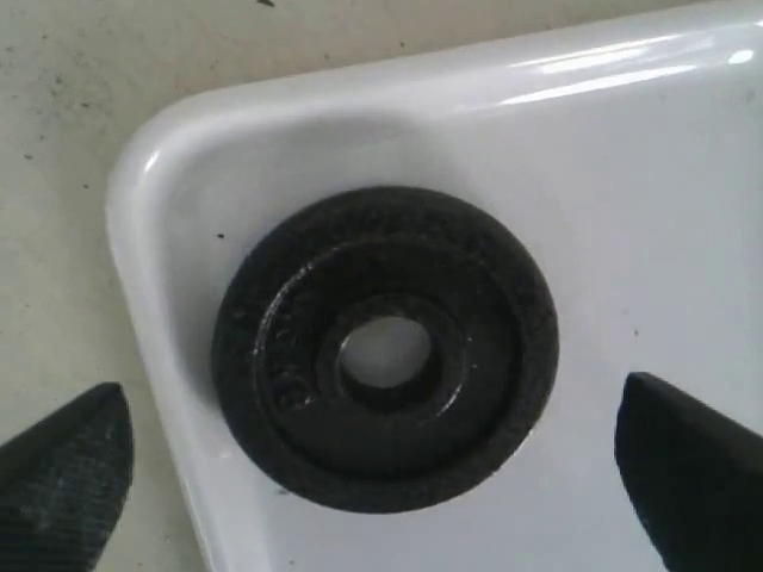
To keep the part of the white tray @ (608, 137) in the shot while discarding one half, right or left, which half goes?
left

Which side edge of the image, right or left, would the white tray @ (608, 137) reach first if pushed sideways along the shortest route out?
right

